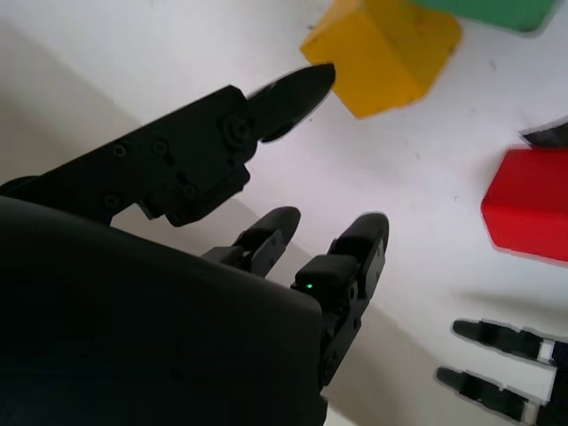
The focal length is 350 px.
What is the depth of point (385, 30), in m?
0.14
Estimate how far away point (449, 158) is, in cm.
24.6
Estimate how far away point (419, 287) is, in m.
0.53
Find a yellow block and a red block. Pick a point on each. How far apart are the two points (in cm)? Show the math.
Yellow block: at (381, 53), depth ≈ 14.5 cm
Red block: at (533, 204), depth ≈ 17.5 cm
Offset in the image plane ≈ 10.5 cm
Depth offset = 17.5 - 14.5 = 3.0 cm
Straight-line distance = √(offset in the image plane² + depth offset²) = √(10.5² + 3.0²) = 10.9 cm
